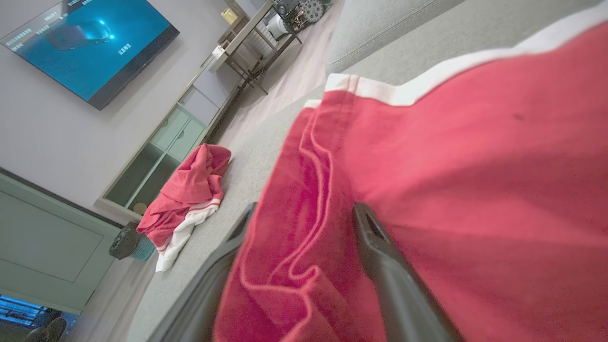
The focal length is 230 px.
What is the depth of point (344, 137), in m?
0.128
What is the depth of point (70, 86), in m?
1.690
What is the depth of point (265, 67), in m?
2.252
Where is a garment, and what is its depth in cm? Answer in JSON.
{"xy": [191, 195], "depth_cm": 32.8}
